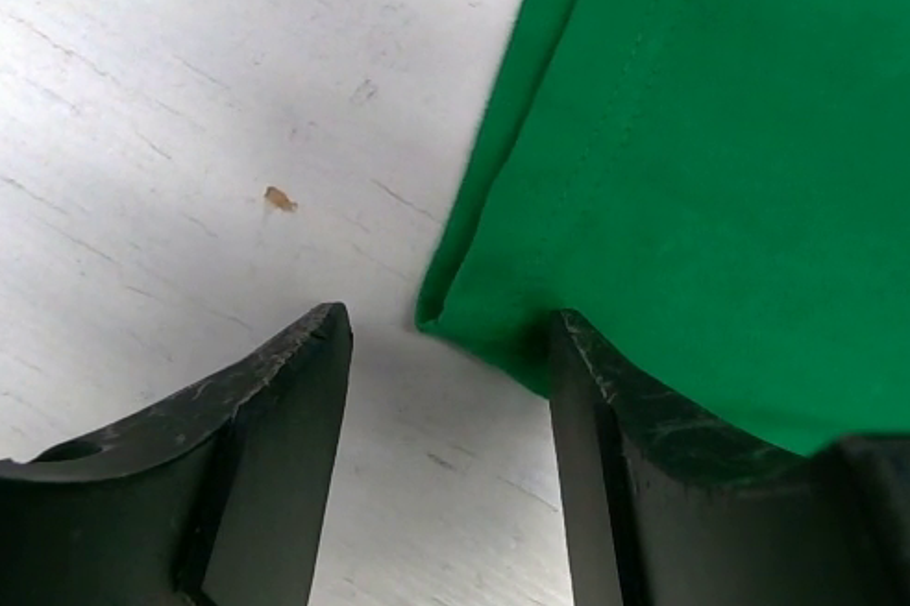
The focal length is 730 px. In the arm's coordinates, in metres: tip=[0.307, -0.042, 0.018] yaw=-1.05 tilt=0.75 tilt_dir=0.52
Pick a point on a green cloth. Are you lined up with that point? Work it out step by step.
Green cloth: at (777, 139)
Going straight down, the gripper lands at: (445, 319)
Offset right in the image ≈ 0.068 m
Offset up in the image ≈ 0.038 m
Image right, in the arm's axes = (cos(yaw), sin(yaw)) = (cos(-1.05), sin(-1.05)) = (0.498, -0.867)
Image up, in the arm's axes = (-sin(yaw), cos(yaw)) = (0.867, 0.498)
Move = offset right · image right + offset up · image up = 0.068 · (0.498, -0.867) + 0.038 · (0.867, 0.498) = (0.067, -0.040) m
Target = tip + move = (0.307, -0.042) + (0.067, -0.040) = (0.374, -0.082) m
Distance to move = √(0.067² + (-0.040)²) = 0.078 m
Lined up (within 0.02 m)? 0.078 ≥ 0.02, so no
